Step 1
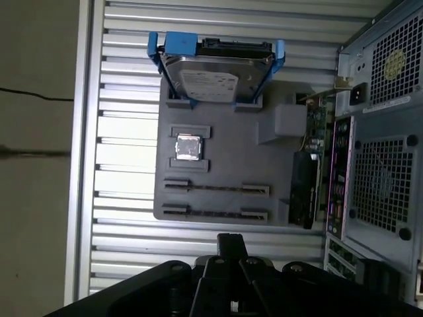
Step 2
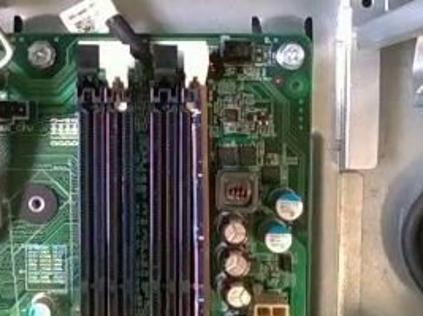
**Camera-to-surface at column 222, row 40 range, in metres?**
0.182 m

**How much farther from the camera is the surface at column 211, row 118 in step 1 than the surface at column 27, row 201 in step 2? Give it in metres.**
0.189 m

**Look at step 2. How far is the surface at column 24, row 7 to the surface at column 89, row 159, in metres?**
0.052 m

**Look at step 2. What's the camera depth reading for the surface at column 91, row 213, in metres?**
0.176 m

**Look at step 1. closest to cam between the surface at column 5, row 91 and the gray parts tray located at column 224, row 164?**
the gray parts tray located at column 224, row 164

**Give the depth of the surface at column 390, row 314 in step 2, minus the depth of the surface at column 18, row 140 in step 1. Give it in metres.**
-0.948 m

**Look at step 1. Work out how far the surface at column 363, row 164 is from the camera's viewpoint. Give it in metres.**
0.295 m

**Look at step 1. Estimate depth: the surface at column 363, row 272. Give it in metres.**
0.246 m

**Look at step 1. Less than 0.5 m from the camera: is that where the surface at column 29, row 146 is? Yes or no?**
no

